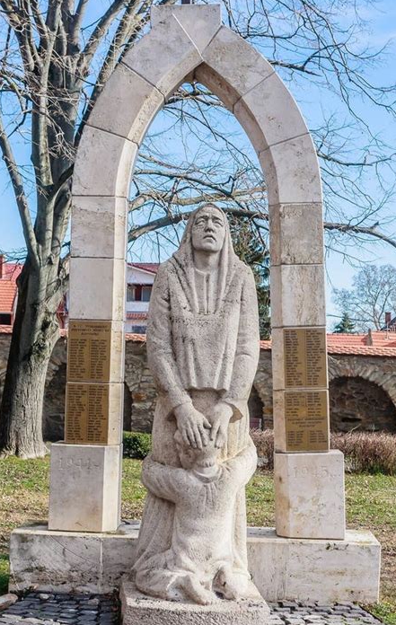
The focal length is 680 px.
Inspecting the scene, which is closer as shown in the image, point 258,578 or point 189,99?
point 258,578

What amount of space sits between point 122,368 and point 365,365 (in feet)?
42.2

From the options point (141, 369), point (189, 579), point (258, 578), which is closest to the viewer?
point (189, 579)

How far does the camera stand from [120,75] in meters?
5.37

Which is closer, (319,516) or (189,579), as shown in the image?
(189,579)

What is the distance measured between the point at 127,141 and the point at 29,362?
728 cm

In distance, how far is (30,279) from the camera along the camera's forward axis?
11.8 m

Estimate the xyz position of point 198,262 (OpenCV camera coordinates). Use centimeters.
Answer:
(1, -35, 480)

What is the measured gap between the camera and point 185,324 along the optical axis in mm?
4605

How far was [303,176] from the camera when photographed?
530 centimetres

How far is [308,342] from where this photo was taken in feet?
16.9

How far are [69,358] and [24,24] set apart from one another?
5.36m

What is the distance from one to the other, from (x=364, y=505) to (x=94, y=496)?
225 inches

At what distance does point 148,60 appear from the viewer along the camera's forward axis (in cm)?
536

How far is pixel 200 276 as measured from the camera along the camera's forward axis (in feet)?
15.6

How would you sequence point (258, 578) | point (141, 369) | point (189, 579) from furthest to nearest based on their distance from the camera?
1. point (141, 369)
2. point (258, 578)
3. point (189, 579)

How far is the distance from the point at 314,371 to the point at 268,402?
12164 mm

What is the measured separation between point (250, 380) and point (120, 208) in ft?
5.74

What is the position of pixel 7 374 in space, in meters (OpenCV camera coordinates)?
(-3.41, 1.12, 12.11)

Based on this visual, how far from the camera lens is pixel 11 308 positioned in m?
23.4

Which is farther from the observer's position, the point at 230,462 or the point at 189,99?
the point at 189,99

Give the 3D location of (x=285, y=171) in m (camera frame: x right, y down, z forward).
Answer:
(0.68, -1.10, 5.31)

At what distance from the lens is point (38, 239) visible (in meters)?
12.0
